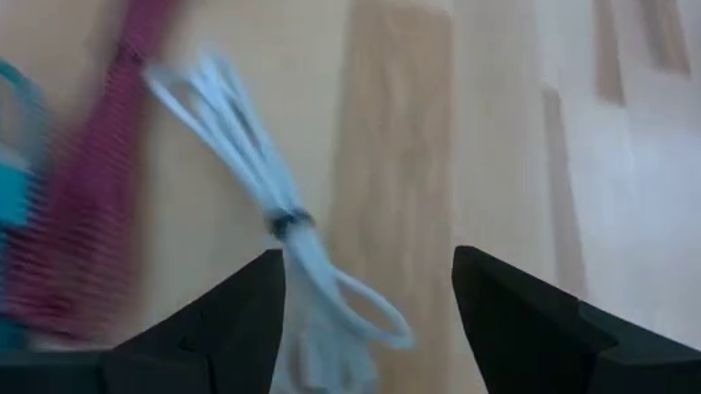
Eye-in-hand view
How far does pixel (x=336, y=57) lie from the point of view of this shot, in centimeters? 16.3 cm
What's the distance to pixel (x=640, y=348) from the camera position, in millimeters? 60 mm
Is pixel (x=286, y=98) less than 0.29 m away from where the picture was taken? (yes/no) yes
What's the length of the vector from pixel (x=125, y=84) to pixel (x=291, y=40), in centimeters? 6.2 cm
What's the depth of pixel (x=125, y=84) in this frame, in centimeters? 12.4 cm
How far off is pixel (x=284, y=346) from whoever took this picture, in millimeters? 126 mm
